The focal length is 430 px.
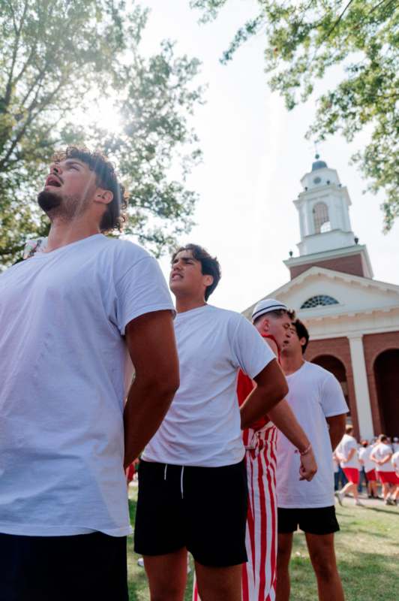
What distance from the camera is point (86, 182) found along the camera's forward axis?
5.94 feet

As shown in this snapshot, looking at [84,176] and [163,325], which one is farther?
[84,176]

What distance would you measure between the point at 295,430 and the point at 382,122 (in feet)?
32.9

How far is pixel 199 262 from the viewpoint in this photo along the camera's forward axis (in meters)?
3.02

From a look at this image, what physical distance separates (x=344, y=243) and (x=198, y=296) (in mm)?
31308

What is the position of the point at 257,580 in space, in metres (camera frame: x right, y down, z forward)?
(0.33, 1.61, 2.49)

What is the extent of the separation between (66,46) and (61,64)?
1.65 ft

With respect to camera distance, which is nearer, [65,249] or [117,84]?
[65,249]

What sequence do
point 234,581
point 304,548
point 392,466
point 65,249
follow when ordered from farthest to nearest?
point 392,466, point 304,548, point 234,581, point 65,249

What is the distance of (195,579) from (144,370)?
149cm

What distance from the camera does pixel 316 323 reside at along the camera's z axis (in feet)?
91.7

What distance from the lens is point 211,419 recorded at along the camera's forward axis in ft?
7.64

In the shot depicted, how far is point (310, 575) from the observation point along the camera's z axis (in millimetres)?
4871

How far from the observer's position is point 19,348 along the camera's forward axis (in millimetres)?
1410

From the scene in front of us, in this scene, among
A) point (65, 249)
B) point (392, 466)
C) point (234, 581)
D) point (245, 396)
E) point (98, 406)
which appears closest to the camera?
point (98, 406)

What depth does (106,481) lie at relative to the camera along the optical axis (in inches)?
49.5

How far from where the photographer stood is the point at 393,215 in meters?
12.0

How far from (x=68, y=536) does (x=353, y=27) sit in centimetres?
1093

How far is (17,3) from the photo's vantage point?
1172cm

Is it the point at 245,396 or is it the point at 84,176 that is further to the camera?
the point at 245,396

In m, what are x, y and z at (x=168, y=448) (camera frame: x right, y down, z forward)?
(-0.17, 0.81, 2.37)

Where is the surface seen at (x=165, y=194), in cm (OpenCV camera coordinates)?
(-129, -400, 1642)

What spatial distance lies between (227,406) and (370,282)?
88.6 ft
